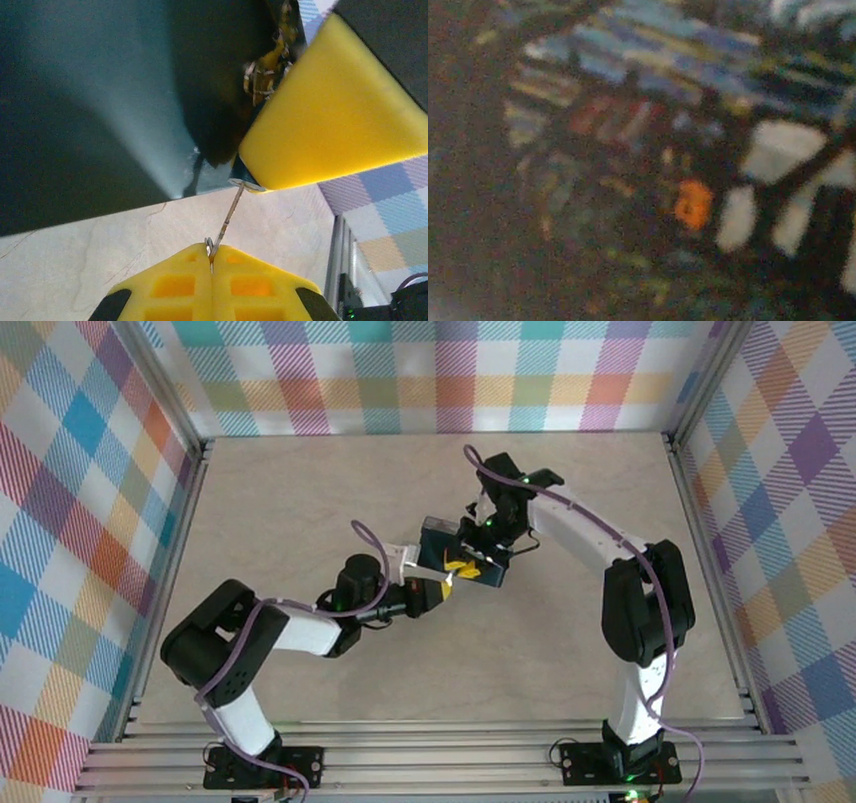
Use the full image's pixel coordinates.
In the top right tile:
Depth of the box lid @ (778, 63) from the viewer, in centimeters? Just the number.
5.8
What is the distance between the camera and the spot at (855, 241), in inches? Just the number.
2.2
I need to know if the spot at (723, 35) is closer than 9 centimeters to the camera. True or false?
True
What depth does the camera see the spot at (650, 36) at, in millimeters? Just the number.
62
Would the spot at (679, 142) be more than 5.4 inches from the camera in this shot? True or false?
False
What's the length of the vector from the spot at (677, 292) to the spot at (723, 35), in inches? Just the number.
1.2
